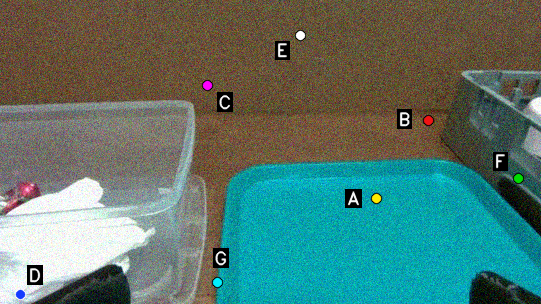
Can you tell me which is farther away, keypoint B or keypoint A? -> keypoint B
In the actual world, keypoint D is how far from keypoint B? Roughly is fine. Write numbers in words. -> fifty-eight centimetres
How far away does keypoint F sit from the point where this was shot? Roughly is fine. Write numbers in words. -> thirty-seven centimetres
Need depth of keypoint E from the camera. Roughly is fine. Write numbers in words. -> fifty-seven centimetres
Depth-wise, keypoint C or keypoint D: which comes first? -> keypoint D
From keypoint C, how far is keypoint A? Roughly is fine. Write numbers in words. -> thirty-four centimetres
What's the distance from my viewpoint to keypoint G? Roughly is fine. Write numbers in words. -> twenty-nine centimetres
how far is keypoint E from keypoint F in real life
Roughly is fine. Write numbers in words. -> thirty-seven centimetres
